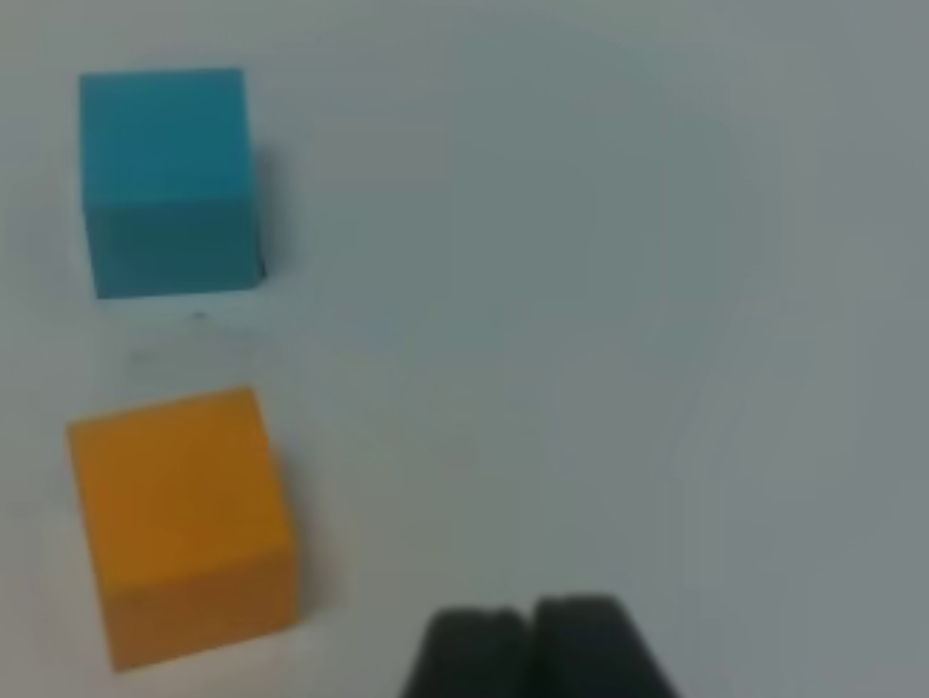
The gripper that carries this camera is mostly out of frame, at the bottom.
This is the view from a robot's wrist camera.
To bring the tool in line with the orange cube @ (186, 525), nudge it left.
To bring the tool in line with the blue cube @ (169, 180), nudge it left.
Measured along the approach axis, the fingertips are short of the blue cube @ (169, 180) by 29.0 cm.
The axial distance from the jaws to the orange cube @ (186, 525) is 20.8 cm.
